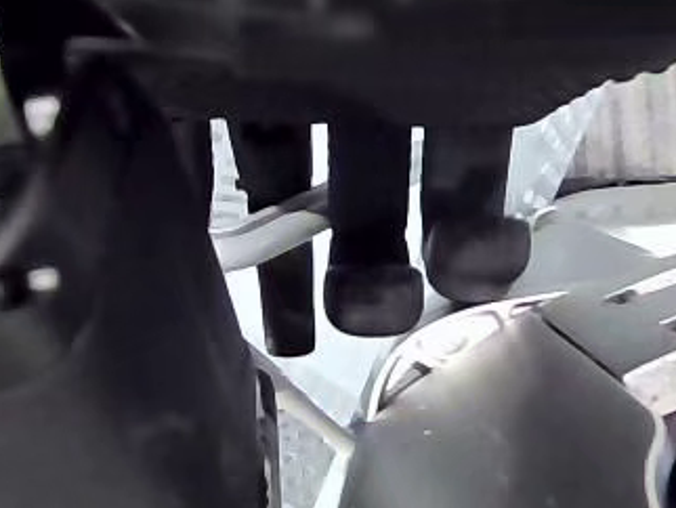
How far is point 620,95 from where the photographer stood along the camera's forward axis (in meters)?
0.605

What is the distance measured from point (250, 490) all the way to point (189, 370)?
2.8cm

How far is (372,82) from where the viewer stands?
2.58 inches

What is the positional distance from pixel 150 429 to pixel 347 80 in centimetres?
4.4

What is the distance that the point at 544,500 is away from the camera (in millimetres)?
136

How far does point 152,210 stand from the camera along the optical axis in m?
0.069

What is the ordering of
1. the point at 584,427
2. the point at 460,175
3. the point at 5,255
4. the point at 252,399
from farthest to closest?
1. the point at 584,427
2. the point at 460,175
3. the point at 252,399
4. the point at 5,255

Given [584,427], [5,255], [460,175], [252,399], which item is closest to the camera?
[5,255]

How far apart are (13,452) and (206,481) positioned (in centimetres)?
2.5

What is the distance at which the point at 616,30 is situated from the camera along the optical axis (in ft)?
0.192

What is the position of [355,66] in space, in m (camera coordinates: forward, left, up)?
(0.061, -0.002, 0.018)

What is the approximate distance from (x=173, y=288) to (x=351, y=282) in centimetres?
5.6

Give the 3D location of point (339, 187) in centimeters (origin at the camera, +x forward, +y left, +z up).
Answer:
(11.9, 0.0, 1.2)

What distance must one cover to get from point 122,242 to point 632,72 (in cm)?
5.8

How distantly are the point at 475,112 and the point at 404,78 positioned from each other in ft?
0.054

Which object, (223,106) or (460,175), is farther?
(460,175)

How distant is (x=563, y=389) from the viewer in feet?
0.545

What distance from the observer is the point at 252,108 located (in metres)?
0.073

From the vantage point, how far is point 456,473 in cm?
12.3

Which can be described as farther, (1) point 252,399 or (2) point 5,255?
(1) point 252,399

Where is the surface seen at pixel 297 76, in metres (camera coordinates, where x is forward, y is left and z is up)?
(0.063, 0.004, 0.018)

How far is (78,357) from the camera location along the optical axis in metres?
0.063
